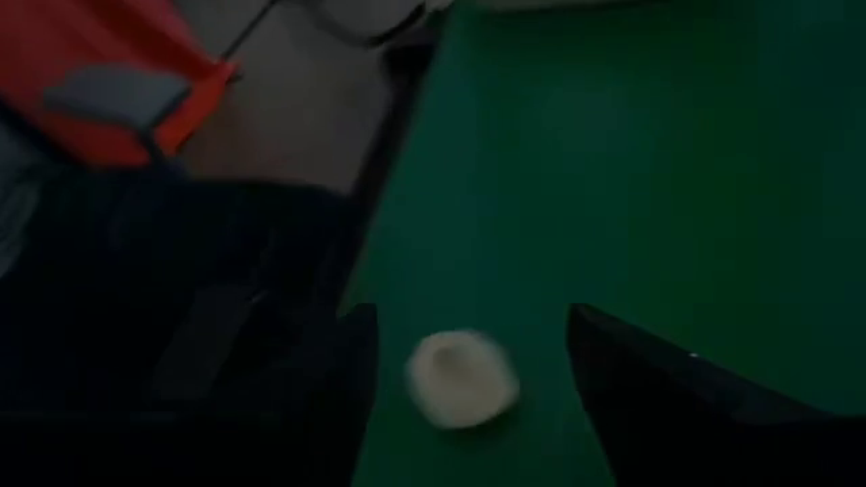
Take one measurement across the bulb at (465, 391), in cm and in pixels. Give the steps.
Actual size ≈ 3.3 cm
Opposite edges: (437, 333), (482, 424)
Size in the image = sqrt((482 - 437)^2 + (424 - 333)^2) = 102 px
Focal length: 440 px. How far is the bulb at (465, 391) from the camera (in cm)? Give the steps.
Distance = focal length * actual size / size in the image = 440 * 3.3 / 102 = 14.2 cm
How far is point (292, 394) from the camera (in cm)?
6.2
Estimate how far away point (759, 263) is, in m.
0.164
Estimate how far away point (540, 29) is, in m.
0.294
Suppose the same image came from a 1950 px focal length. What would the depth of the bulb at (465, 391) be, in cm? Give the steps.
Distance = focal length * actual size / size in the image = 1950 * 3.3 / 102 = 63.1 cm
